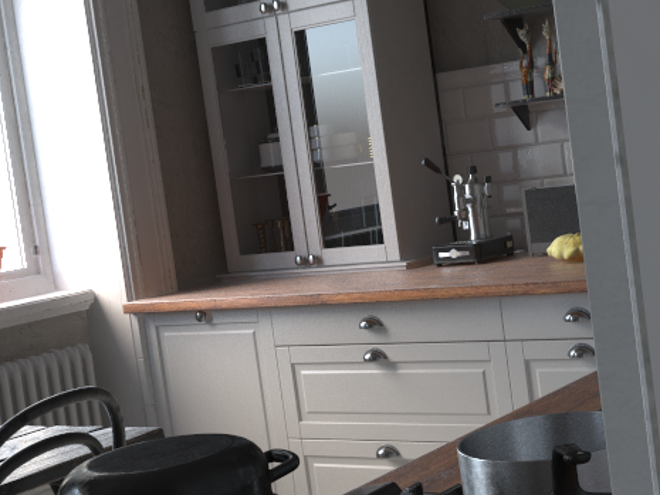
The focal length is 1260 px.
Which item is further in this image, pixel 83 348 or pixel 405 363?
pixel 83 348

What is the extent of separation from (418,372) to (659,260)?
10.9 feet

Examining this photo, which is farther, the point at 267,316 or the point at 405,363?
the point at 267,316

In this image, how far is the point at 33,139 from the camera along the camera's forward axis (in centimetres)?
469

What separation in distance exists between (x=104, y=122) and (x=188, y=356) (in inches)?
33.9

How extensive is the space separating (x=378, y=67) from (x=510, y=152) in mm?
556

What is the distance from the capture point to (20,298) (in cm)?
460

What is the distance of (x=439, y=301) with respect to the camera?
144 inches

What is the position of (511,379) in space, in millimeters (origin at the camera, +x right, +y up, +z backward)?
(514, -375, -3543)

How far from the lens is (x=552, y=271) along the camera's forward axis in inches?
141

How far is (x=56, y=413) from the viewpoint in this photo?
4419 mm

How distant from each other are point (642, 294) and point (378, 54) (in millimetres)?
3865

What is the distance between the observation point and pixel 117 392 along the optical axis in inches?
181

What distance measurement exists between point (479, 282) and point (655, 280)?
123 inches

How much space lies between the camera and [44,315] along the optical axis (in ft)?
14.7

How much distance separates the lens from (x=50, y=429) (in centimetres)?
297

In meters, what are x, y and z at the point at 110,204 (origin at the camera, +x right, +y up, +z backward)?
(-0.75, 0.15, -4.49)

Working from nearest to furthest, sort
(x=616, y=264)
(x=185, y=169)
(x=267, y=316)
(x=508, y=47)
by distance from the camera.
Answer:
(x=616, y=264) < (x=267, y=316) < (x=508, y=47) < (x=185, y=169)

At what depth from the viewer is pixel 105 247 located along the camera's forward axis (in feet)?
14.9

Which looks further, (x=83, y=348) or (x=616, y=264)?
(x=83, y=348)

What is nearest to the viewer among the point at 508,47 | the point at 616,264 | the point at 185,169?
the point at 616,264

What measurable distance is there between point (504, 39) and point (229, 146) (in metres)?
1.10

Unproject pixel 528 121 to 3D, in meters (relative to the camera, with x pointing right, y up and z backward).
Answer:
(0.69, 0.44, -4.30)
